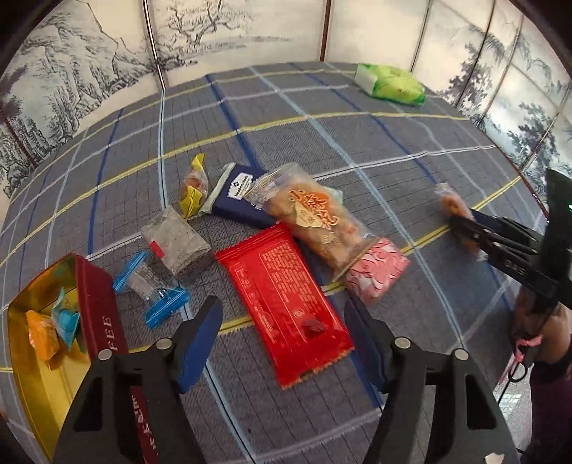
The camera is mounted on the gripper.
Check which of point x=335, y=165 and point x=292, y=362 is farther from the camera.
Point x=335, y=165.
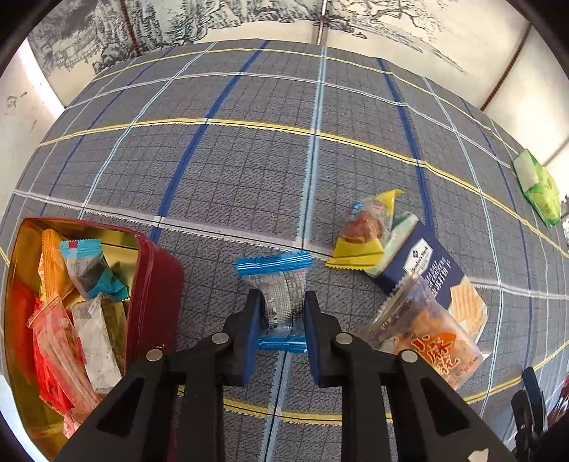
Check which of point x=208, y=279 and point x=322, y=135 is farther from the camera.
Point x=322, y=135.
